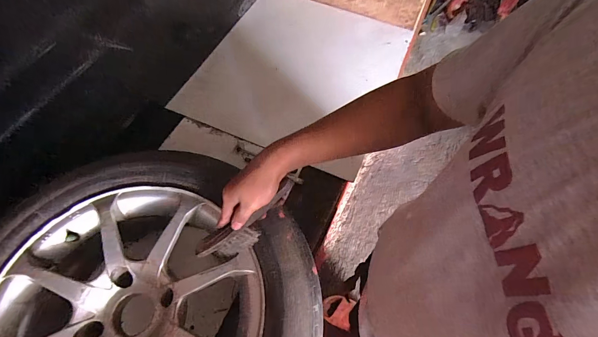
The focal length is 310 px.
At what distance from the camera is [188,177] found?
1.819ft

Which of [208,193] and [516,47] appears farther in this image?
[208,193]

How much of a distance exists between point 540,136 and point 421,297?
6.93 inches

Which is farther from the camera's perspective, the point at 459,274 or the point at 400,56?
the point at 400,56

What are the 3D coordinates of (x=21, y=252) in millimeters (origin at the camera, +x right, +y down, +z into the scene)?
(-437, 132, 487)

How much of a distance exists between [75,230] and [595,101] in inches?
26.17

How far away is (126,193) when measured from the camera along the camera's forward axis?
1.780ft

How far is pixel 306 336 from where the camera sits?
1.523 ft

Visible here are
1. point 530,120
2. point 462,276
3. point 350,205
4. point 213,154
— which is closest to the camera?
point 530,120

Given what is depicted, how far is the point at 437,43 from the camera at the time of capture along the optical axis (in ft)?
6.360

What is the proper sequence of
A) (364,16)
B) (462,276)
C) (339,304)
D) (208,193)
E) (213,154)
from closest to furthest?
1. (462,276)
2. (208,193)
3. (213,154)
4. (364,16)
5. (339,304)

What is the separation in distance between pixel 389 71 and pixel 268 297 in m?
0.803

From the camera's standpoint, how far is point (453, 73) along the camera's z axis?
0.328 m

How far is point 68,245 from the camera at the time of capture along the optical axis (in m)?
0.519

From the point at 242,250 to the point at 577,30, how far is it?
0.459 m

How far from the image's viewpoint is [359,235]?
1.384 meters

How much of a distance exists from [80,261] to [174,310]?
0.256 m

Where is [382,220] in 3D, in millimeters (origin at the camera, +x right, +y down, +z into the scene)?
(383, 239, 1424)

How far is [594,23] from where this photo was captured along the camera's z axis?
195mm

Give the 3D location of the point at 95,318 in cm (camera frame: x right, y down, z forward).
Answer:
(-31.0, 22.9, 47.2)

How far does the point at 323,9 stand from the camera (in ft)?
3.532

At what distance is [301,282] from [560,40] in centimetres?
42.5

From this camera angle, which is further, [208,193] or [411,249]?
[208,193]
